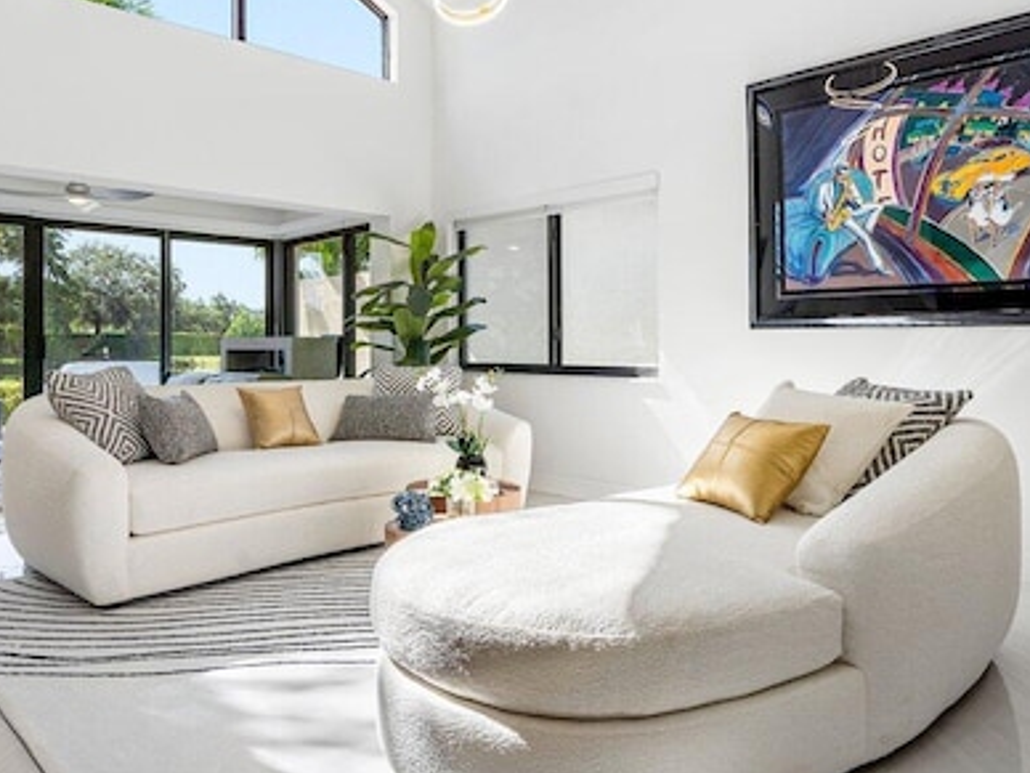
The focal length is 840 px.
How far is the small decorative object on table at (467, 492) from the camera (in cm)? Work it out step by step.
Edges: (427, 494), (500, 488)
True size ~ 28.3 cm
Apparent size = sqrt((500 - 427)**2 + (494 - 488)**2) = 73 px
Depth = focal length * true size / apparent size = 840 * 28.3 / 73 = 325.6 cm
